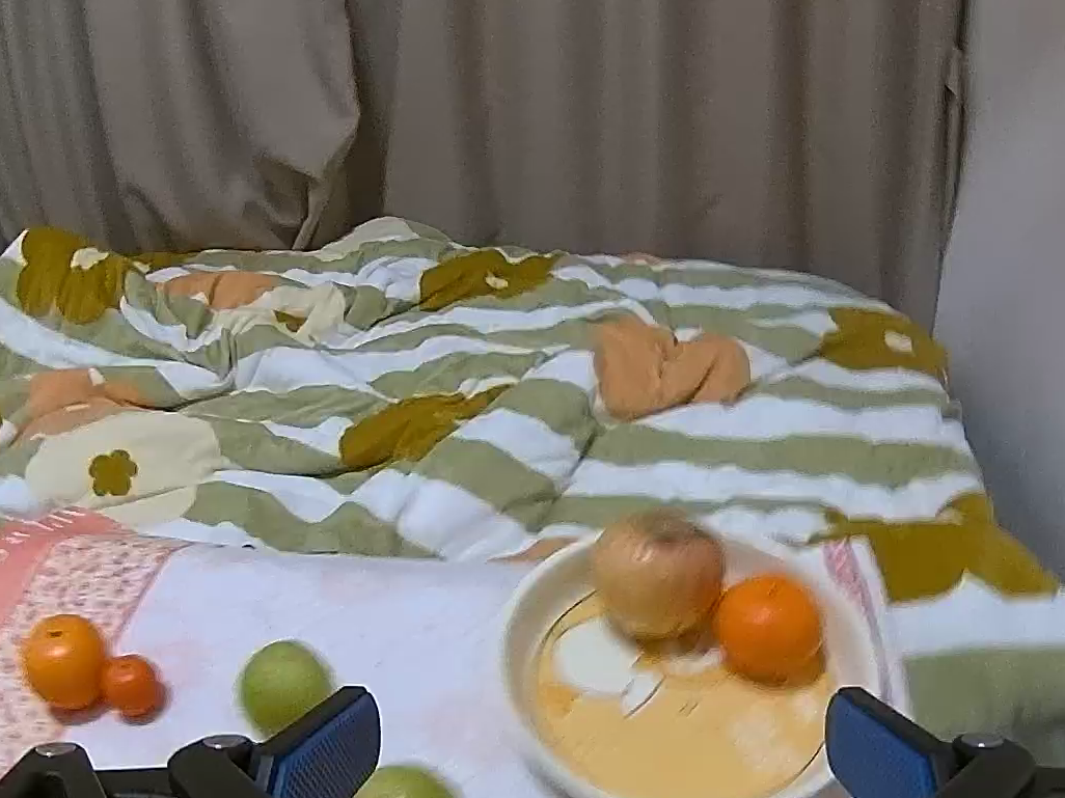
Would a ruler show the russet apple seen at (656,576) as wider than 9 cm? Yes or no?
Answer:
No.
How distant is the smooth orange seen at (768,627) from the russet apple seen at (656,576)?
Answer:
Approx. 6.4 cm.
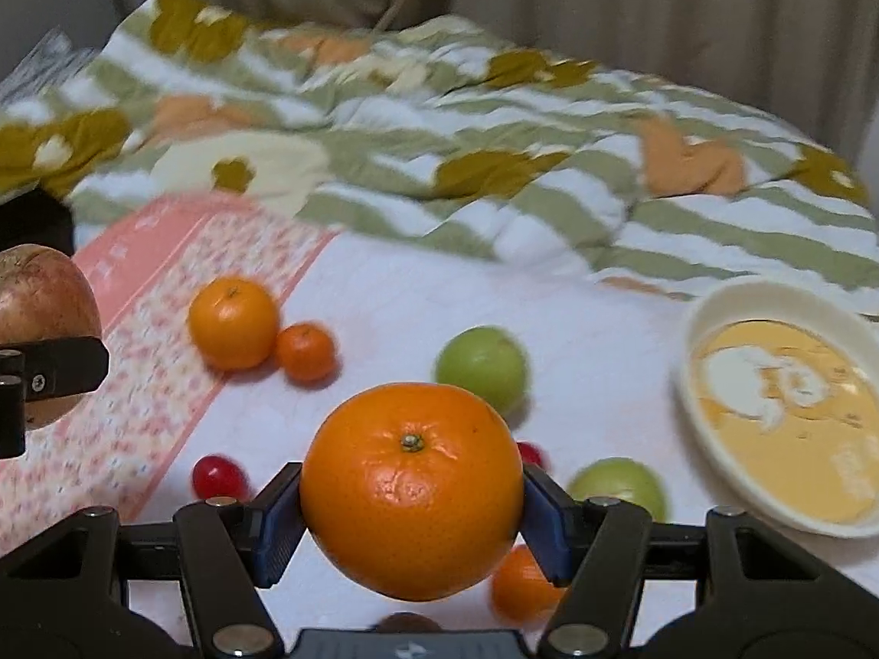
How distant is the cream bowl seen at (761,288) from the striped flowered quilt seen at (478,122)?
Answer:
Approx. 69.5 cm.
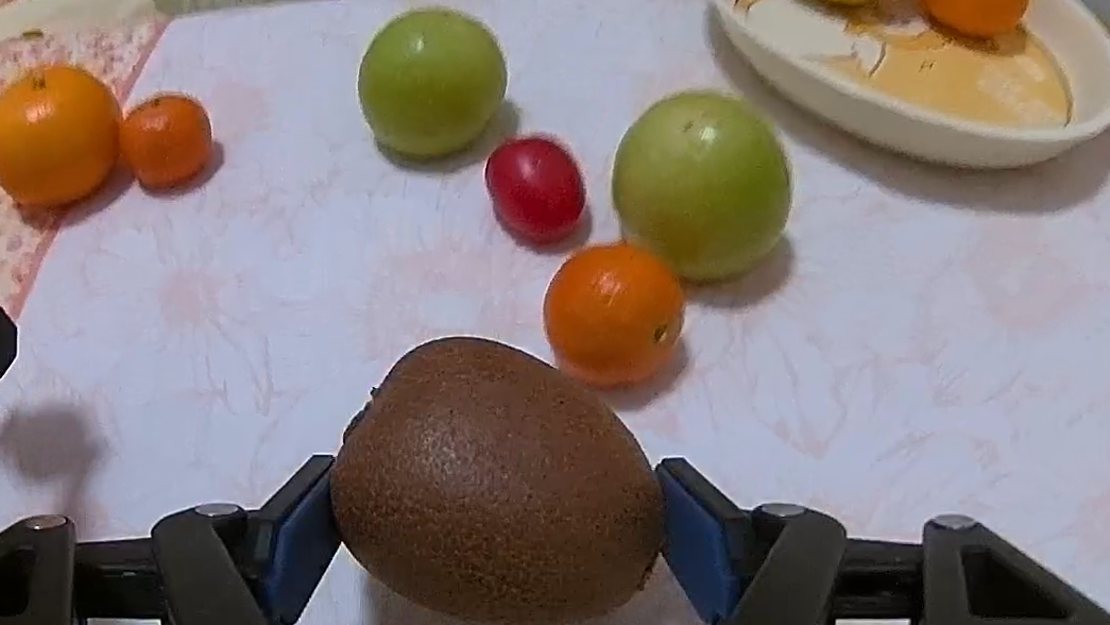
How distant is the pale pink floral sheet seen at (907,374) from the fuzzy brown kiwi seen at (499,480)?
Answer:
Approx. 15.3 cm.
